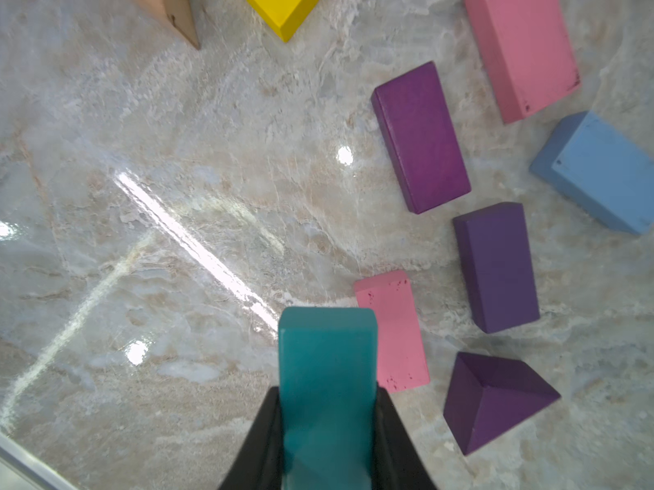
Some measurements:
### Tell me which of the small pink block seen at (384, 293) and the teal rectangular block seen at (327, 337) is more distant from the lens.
The small pink block

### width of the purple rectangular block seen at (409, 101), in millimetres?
32 mm

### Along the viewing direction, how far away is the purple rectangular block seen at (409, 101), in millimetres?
128 mm

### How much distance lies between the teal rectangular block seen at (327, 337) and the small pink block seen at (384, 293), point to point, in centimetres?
7.3 cm

